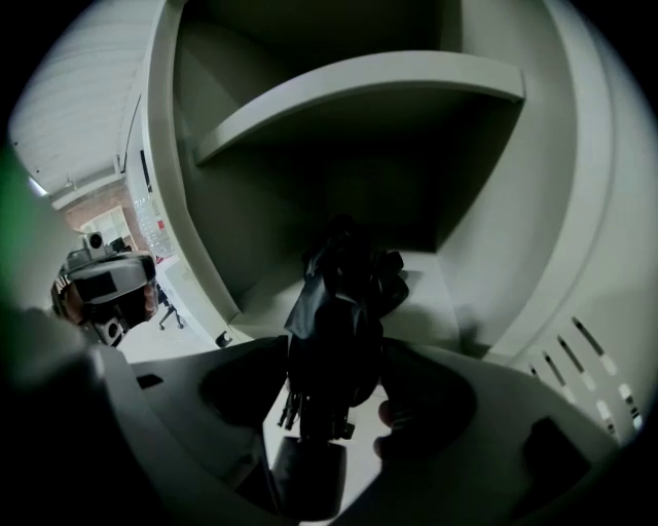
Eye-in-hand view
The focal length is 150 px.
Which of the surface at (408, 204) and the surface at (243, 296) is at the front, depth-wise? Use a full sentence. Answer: Between the surface at (408, 204) and the surface at (243, 296), the one that comes first in depth is the surface at (243, 296).
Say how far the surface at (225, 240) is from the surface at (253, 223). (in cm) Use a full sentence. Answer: The estimated distance from the surface at (253, 223) to the surface at (225, 240) is 5.6 cm.
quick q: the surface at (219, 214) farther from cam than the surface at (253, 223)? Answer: No.
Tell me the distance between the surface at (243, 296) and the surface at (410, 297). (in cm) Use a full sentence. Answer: From the surface at (243, 296) to the surface at (410, 297) it is 23.7 cm.
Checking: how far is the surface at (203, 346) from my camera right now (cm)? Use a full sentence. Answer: The camera sees the surface at (203, 346) at a depth of 109.0 cm.
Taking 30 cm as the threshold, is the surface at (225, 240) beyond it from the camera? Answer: No.
